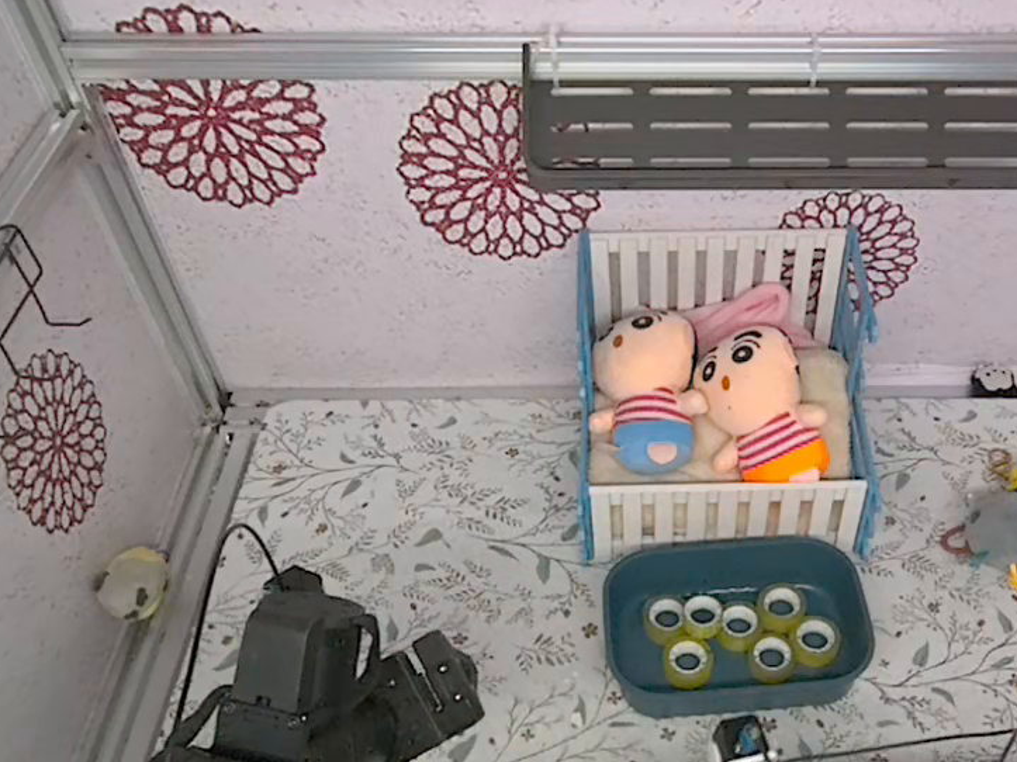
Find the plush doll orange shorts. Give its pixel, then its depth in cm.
(749, 388), 104.2 cm
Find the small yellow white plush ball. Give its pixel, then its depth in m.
(135, 579), 1.047 m
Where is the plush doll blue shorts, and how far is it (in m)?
(646, 367), 1.078 m
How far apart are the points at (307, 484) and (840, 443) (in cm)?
58.7
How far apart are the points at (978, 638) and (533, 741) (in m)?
0.45
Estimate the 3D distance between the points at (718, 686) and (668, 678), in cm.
4.8
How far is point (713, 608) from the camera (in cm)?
101.2
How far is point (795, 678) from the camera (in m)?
1.00
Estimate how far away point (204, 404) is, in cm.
125.9
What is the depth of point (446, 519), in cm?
112.8
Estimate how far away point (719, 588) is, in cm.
106.2
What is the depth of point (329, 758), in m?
0.59
